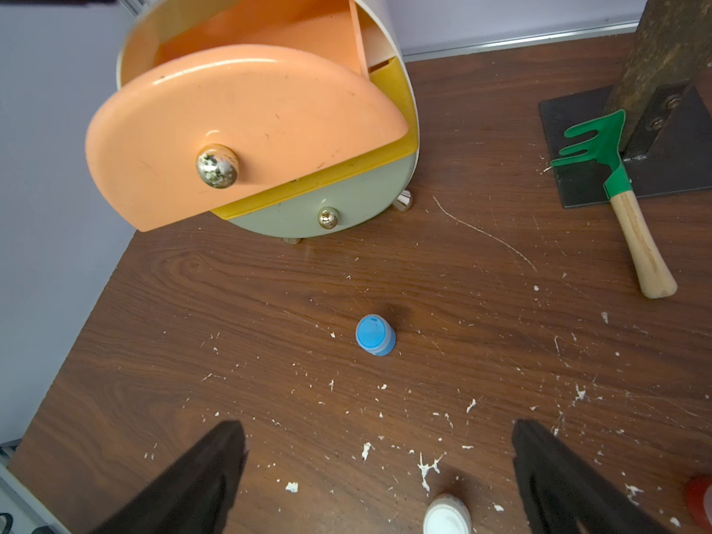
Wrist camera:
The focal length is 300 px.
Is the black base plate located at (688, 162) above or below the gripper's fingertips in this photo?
In the photo, the black base plate located at (688, 162) is above the gripper's fingertips.

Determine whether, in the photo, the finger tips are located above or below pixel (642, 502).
In the photo, the finger tips are above pixel (642, 502).

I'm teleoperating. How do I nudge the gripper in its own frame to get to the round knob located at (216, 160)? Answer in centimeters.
Go 8 centimeters left, 6 centimeters up and 11 centimeters forward.

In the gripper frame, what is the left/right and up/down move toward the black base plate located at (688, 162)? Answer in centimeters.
Move 32 centimeters right and 4 centimeters up.

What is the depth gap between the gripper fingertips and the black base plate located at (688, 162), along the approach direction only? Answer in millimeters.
244 millimeters along the approach axis.

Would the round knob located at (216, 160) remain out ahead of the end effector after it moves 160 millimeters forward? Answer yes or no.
no

